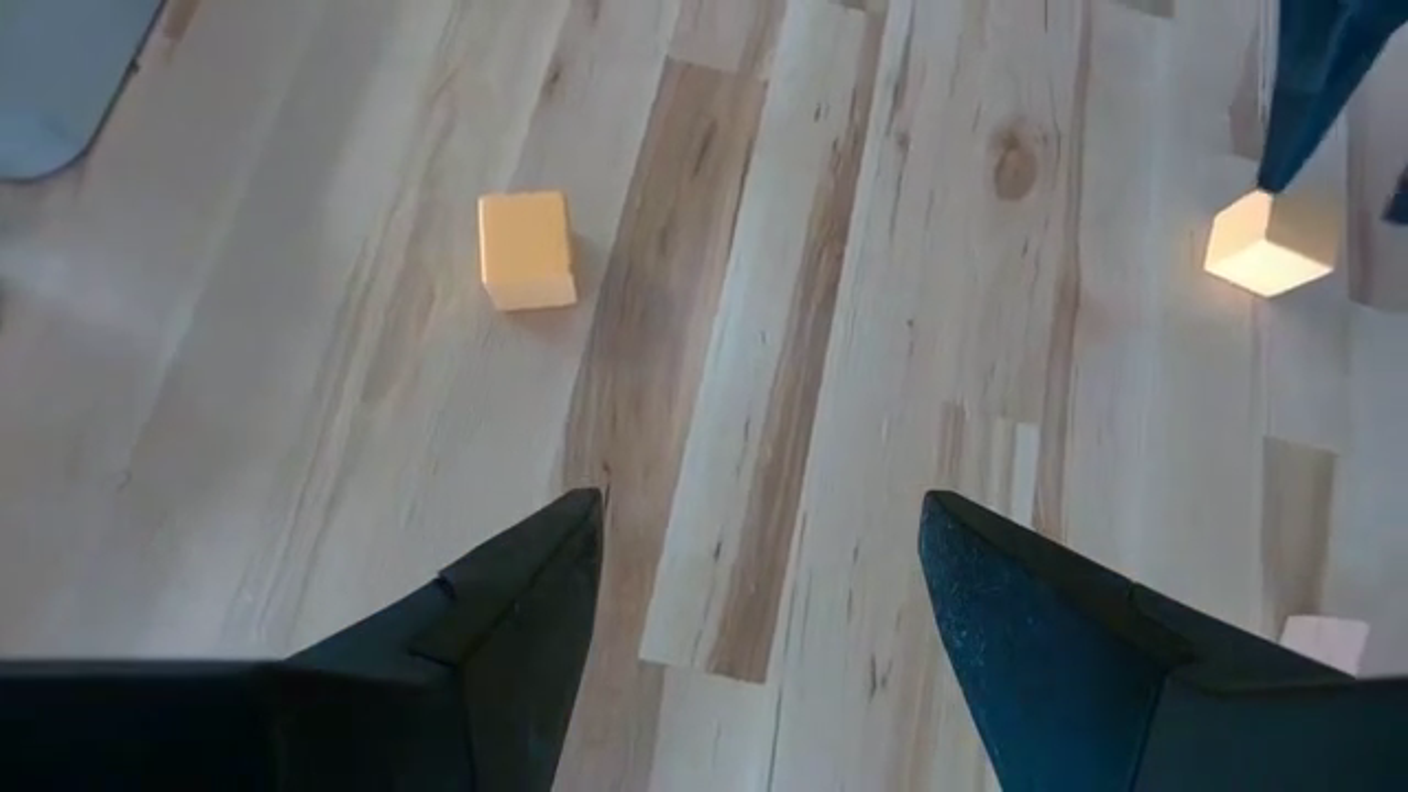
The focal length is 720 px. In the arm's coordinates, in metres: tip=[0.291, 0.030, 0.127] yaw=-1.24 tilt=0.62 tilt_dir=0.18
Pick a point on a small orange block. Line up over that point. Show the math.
Small orange block: at (524, 234)
Spot straight below the gripper: (698, 564)
Gap right in the image ~ -0.059 m
Gap up in the image ~ 0.104 m
Image right, in the arm's axes = (cos(yaw), sin(yaw)) = (cos(-1.24), sin(-1.24)) = (0.325, -0.946)
Image up, in the arm's axes = (-sin(yaw), cos(yaw)) = (0.946, 0.325)
Move = gap right * image right + gap up * image up = -0.059 * (0.325, -0.946) + 0.104 * (0.946, 0.325) = (0.079, 0.090) m
Target = tip + move = (0.291, 0.030) + (0.079, 0.090) = (0.370, 0.120) m
Distance to move = sqrt(0.079**2 + 0.090**2) = 0.120 m
Lined up before moving (within 0.02 m)? 0.120 >= 0.02, so no
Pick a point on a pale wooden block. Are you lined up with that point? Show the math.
Pale wooden block: at (1327, 639)
Spot straight below the gripper: (698, 564)
Gap right in the image ~ 0.217 m
Gap up in the image ~ -0.026 m
Image right, in the arm's axes = (cos(yaw), sin(yaw)) = (cos(-1.24), sin(-1.24)) = (0.325, -0.946)
Image up, in the arm's axes = (-sin(yaw), cos(yaw)) = (0.946, 0.325)
Move = gap right * image right + gap up * image up = 0.217 * (0.325, -0.946) + (-0.026) * (0.946, 0.325) = (0.046, -0.214) m
Target = tip + move = (0.291, 0.030) + (0.046, -0.214) = (0.337, -0.184) m
Distance to move = sqrt(0.046**2 + (-0.214)**2) = 0.219 m
Lined up (within 0.02 m)? 0.219 >= 0.02, so no
